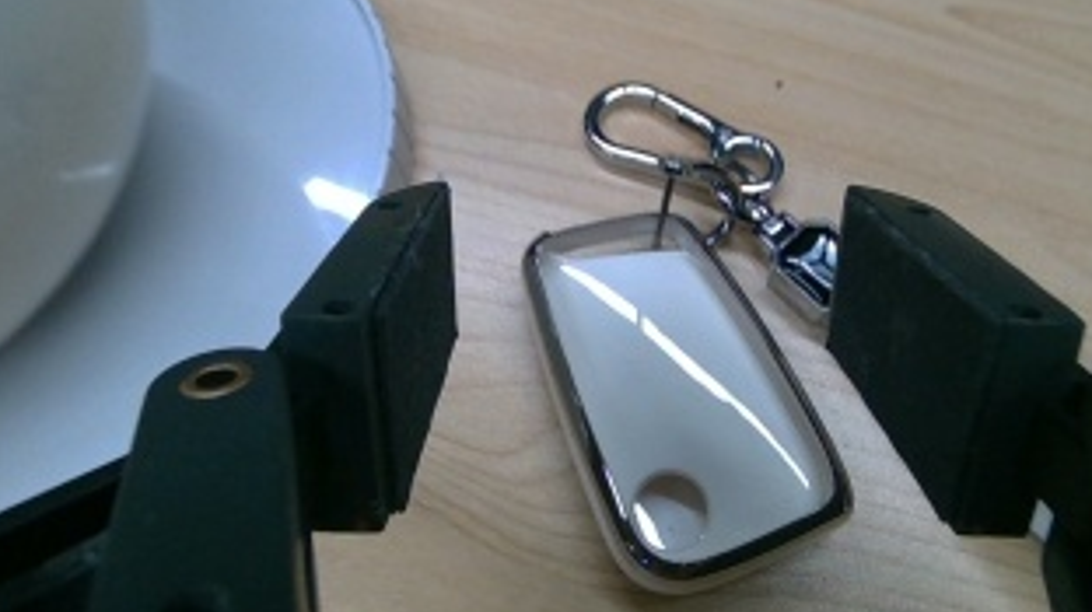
[INFO] the key fob estimated length: 3 inches
[INFO] the key fob depth from viewpoint: 5 inches
